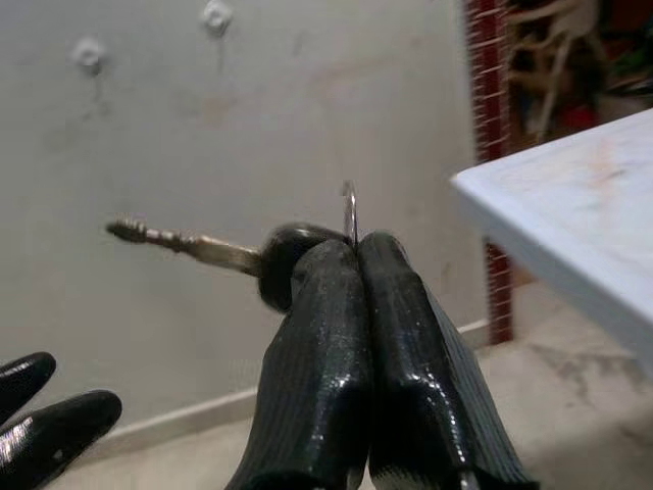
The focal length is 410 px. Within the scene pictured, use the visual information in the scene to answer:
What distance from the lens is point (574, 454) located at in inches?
34.07

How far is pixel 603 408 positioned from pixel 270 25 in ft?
3.580

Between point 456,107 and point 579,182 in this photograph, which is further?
point 456,107

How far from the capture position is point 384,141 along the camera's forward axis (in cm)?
87.6

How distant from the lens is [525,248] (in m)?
0.371

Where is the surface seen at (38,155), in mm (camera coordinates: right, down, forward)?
(-579, -173, 827)

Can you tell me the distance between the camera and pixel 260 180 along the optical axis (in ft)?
2.889

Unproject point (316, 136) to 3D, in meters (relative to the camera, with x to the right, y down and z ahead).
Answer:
(-0.021, -0.219, 0.857)

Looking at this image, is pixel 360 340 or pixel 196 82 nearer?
pixel 360 340

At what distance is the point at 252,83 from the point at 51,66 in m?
0.379

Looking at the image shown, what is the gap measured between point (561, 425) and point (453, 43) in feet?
2.823

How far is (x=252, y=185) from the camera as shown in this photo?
88.3 centimetres

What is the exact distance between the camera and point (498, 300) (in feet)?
3.478

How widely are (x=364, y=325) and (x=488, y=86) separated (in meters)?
0.897

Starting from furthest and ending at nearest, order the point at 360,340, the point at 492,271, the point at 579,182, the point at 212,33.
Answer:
the point at 492,271 → the point at 212,33 → the point at 579,182 → the point at 360,340

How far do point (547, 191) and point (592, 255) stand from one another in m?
0.124

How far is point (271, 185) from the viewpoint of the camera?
88.7cm

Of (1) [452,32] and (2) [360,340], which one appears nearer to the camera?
(2) [360,340]

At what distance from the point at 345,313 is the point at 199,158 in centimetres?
85.2

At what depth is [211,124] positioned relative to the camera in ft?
2.731

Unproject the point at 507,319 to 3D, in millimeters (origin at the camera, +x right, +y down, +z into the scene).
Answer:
(478, 204, 1091)

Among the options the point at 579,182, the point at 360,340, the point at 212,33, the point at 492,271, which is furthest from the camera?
the point at 492,271

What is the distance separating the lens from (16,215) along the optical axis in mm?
864
